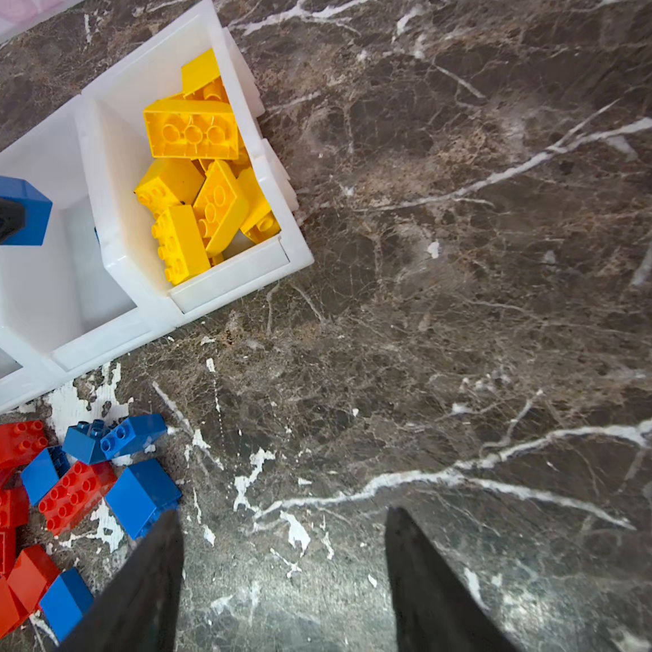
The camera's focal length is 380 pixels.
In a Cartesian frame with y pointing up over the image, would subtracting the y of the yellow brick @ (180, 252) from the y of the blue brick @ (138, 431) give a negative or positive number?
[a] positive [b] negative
[b] negative

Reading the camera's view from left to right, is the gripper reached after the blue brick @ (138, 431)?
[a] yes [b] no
[a] yes

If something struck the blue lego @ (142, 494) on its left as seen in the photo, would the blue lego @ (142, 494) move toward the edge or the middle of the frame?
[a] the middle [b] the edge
[a] the middle

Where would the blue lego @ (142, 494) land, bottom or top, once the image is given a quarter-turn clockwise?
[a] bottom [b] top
[b] top

